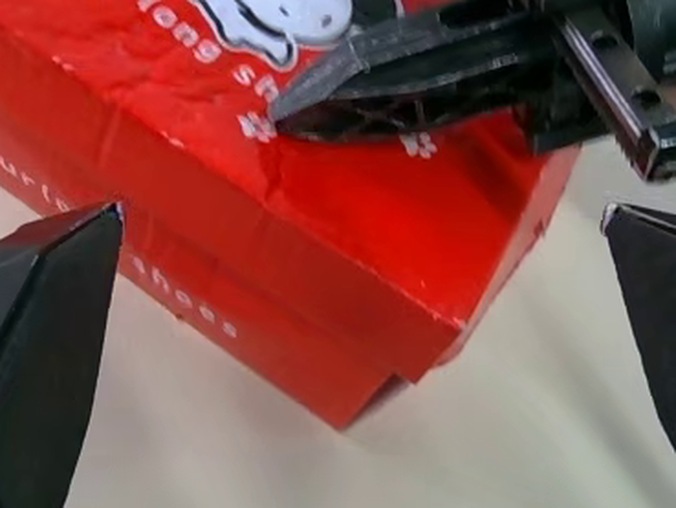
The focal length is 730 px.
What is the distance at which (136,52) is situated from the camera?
178mm

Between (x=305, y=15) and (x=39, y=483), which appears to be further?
(x=305, y=15)

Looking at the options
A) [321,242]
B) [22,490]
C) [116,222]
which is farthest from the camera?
[321,242]

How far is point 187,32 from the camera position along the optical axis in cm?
18.7

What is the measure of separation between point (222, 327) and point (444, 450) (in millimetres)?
76

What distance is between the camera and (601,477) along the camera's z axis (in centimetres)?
23.1

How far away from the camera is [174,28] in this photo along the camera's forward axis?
18.6cm

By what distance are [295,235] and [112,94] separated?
0.055 metres

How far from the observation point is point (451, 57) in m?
0.166

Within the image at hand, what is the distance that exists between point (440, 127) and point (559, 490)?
116 millimetres

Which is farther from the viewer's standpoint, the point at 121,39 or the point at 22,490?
the point at 121,39

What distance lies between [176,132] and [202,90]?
0.63 inches

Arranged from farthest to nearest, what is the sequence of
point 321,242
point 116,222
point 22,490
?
point 321,242 → point 116,222 → point 22,490

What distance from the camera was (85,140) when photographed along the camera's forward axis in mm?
181

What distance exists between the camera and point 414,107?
0.173 meters

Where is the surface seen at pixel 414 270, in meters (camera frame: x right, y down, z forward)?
(0.018, 0.004, 0.170)

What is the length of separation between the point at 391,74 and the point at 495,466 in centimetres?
12.5

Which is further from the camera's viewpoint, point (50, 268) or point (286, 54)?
point (286, 54)

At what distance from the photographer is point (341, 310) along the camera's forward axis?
179 mm

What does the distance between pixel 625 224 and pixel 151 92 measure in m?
0.116

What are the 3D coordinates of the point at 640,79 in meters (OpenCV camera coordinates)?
(0.064, -0.037, 0.152)

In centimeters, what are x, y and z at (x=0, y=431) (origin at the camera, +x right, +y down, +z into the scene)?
(-3.0, 1.6, 6.4)

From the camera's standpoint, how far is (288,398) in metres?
0.218
